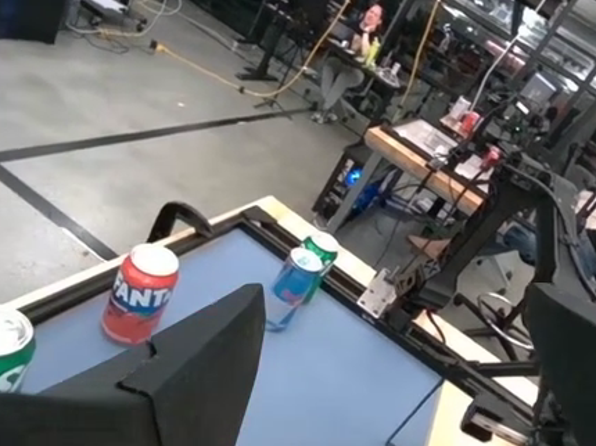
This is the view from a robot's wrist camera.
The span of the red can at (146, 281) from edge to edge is sixty-one millimetres.
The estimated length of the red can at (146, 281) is one hundred twenty-eight millimetres.
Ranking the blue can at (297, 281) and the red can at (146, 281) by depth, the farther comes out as the blue can.
